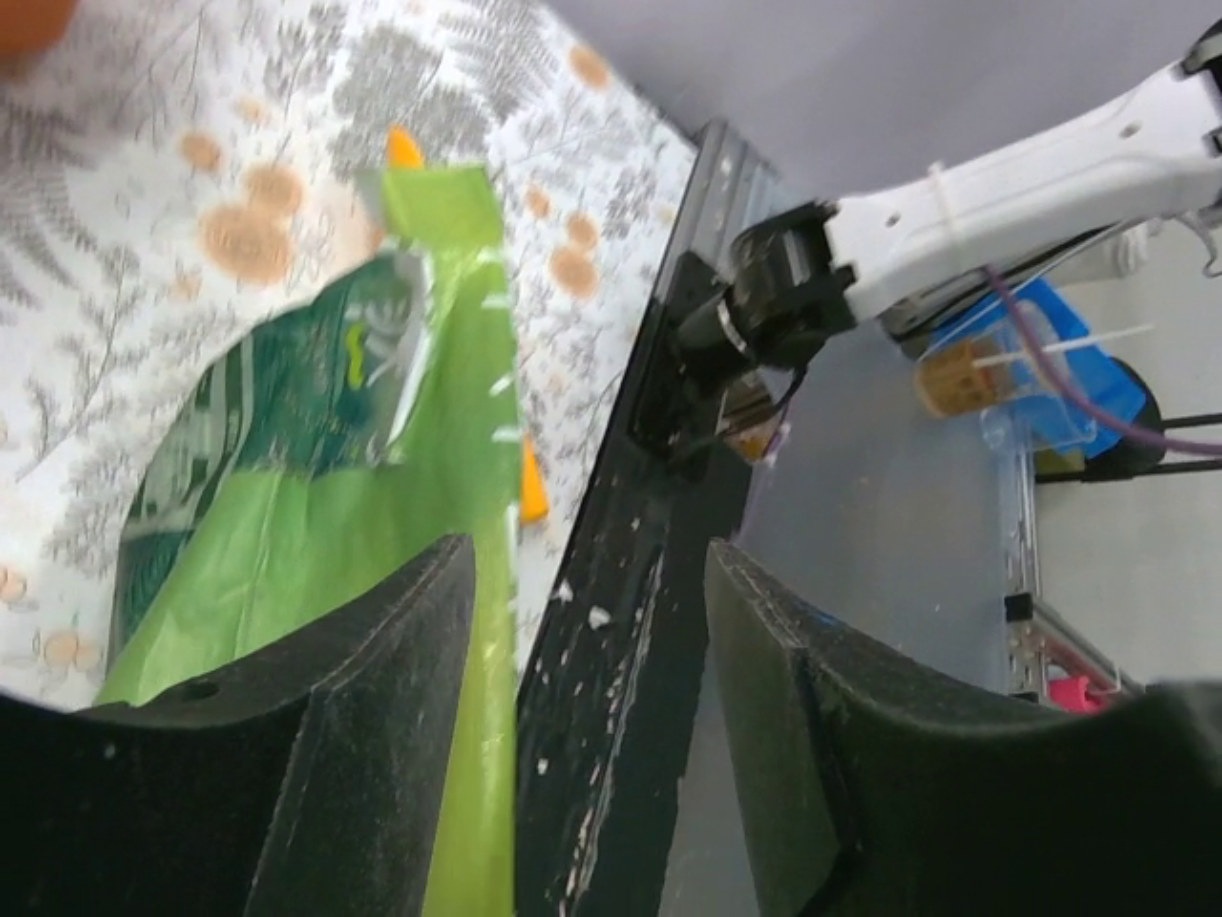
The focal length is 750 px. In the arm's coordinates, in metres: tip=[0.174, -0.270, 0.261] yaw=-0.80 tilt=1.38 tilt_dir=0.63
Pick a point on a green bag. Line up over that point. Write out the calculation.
Green bag: pixel (354, 434)
Spot straight below the gripper: (480, 605)
Error right in the image ≈ -0.021 m
Error up in the image ≈ 0.063 m
Image right, in the arm's axes = (cos(yaw), sin(yaw)) = (cos(-0.80), sin(-0.80)) = (0.697, -0.717)
Image up, in the arm's axes = (-sin(yaw), cos(yaw)) = (0.717, 0.697)
Move = error right × image right + error up × image up = -0.021 × (0.697, -0.717) + 0.063 × (0.717, 0.697) = (0.031, 0.059) m
Goal = tip + move = (0.174, -0.270) + (0.031, 0.059) = (0.205, -0.211) m
Length of the move = √(0.031² + 0.059²) = 0.067 m
Lined up before the move (within 0.02 m)? 0.067 ≥ 0.02, so no
